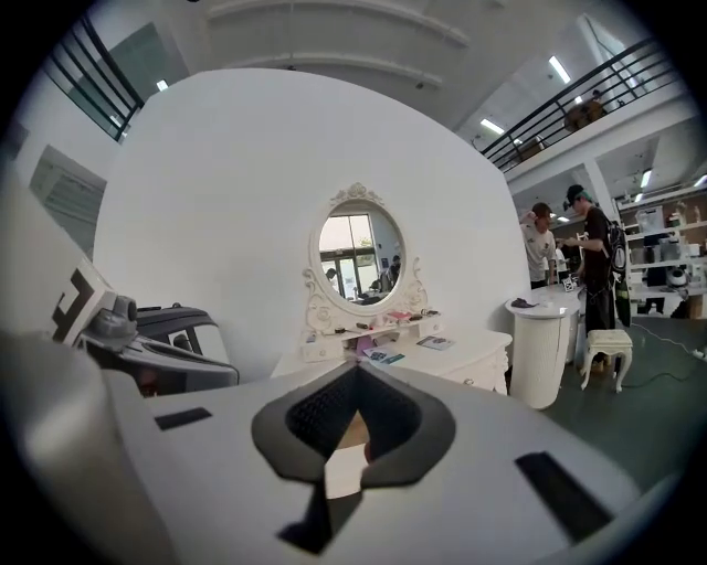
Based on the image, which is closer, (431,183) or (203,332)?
(203,332)

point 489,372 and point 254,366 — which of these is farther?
point 254,366

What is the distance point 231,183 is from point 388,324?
3.640 feet

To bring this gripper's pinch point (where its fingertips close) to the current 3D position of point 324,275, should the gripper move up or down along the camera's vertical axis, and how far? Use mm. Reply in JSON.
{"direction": "up", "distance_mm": 77}

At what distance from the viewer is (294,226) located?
2.596 feet

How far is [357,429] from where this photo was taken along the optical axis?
412 millimetres

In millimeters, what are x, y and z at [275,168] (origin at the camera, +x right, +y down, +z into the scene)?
(-446, -621, 770)

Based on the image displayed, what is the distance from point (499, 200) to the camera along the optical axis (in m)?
1.207

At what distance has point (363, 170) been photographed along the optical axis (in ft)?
2.911

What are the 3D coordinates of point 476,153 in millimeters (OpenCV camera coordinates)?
(1207, -1271, 1218)

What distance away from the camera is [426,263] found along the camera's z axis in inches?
36.42

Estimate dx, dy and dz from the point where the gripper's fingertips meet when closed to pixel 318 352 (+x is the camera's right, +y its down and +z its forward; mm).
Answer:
(-149, 248, 547)

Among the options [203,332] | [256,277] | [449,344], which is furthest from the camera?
[256,277]

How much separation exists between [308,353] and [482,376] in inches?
27.44

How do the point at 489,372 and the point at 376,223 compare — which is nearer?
the point at 489,372

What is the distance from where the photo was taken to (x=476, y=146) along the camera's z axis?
307.0cm

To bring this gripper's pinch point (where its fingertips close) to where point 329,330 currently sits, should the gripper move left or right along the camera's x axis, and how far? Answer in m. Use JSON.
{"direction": "left", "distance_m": 0.120}

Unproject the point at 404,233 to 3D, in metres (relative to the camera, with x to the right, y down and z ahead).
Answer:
(0.272, -0.263, 0.898)

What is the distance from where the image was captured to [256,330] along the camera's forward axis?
0.735 m

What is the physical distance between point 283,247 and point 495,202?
1762 millimetres

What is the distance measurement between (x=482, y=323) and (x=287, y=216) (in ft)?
4.659

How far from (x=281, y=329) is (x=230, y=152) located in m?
1.062

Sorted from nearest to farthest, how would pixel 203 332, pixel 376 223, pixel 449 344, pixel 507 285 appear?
pixel 203 332
pixel 449 344
pixel 376 223
pixel 507 285

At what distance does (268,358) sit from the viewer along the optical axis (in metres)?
0.739

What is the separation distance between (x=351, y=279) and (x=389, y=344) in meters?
0.375

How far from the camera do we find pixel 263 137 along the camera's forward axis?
29.48 inches

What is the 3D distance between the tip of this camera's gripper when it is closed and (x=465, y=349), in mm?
664
